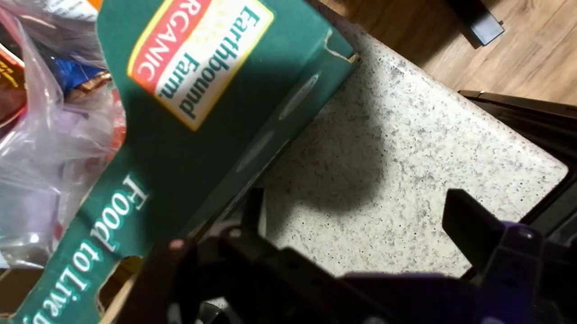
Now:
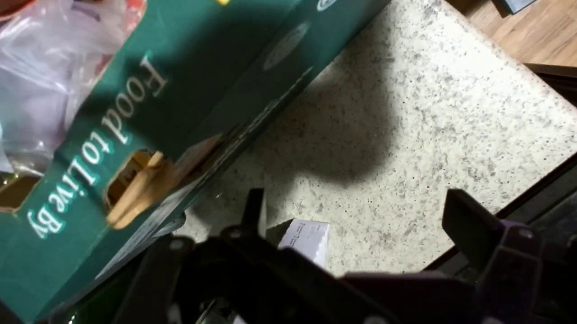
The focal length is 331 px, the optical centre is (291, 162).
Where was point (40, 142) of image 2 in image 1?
[35, 234]
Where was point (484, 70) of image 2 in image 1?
[453, 122]
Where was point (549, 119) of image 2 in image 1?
[520, 162]
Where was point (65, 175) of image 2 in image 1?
[57, 282]
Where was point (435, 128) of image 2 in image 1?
[414, 177]
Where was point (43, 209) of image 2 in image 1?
[38, 315]
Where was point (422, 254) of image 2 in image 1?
hidden
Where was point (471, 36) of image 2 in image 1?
[437, 91]
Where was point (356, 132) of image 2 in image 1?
[341, 185]
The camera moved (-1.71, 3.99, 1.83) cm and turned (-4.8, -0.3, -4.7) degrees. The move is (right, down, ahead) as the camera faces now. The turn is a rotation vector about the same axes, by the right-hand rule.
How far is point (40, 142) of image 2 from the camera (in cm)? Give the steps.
In image 1: (35, 234)
Lens distortion: small
With the camera's turn undone = (35, 234) rotated by (4.8, 0.3, 4.7) degrees = (37, 185)
Shift in y = 185 - 142 = 43 px
Pixels from centre = 185 - 162 = 23 px
Depth = (focal length · move down - pixels from centre · move ahead) / shift = (331 · 3.99 - 23 · 1.83) / 43 = (1320.69 - 42.09) / 43 = 1278.6 / 43 = 29.7 cm
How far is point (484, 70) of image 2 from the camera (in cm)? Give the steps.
In image 1: (453, 122)
Lens distortion: small
With the camera's turn undone = (453, 122) rotated by (4.8, 0.3, 4.7) degrees = (461, 107)
Shift in y = 107 - 70 = 37 px
Pixels from centre = 107 - 162 = -55 px
Depth = (focal length · move down - pixels from centre · move ahead) / shift = (331 · 3.99 - (-55) · 1.83) / 37 = (1320.69 - (-100.65)) / 37 = 1421.34 / 37 = 38.4 cm
